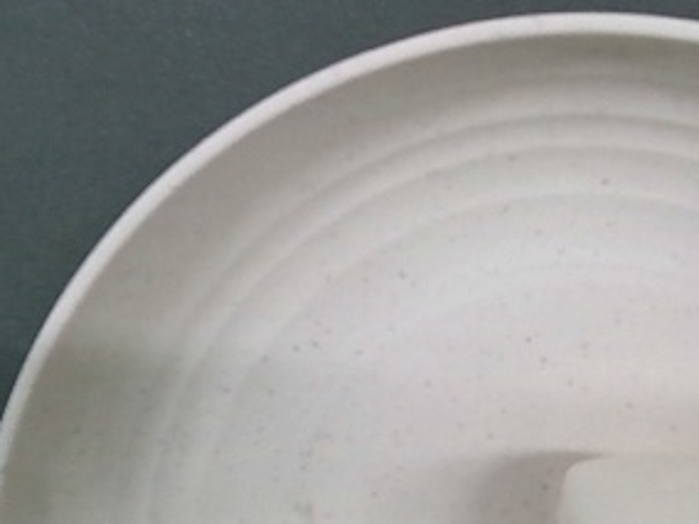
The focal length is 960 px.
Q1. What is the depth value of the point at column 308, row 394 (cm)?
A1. 17.8 cm.

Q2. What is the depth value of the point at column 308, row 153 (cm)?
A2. 16.2 cm.

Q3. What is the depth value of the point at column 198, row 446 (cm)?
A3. 18.1 cm.

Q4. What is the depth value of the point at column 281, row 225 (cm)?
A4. 17.0 cm.

